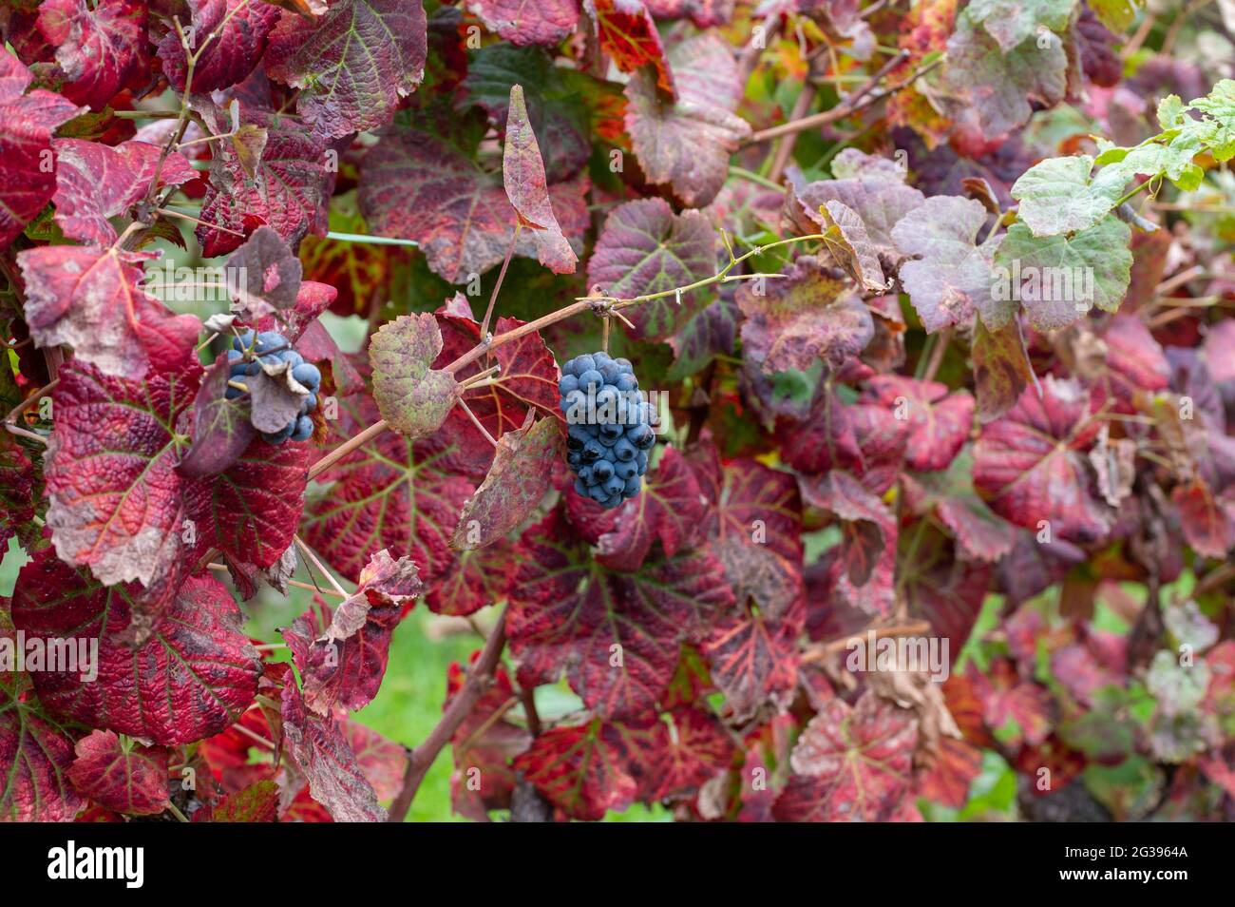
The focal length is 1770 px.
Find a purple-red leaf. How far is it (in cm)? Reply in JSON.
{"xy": [531, 189], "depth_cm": 97.8}
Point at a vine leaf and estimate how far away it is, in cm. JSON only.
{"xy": [148, 672], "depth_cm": 95.7}
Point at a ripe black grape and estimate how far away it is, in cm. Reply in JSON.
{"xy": [605, 428], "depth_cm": 98.1}
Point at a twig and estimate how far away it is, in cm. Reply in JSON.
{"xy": [451, 720], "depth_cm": 126.8}
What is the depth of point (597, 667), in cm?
120.2
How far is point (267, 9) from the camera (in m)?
0.99
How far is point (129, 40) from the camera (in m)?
0.96
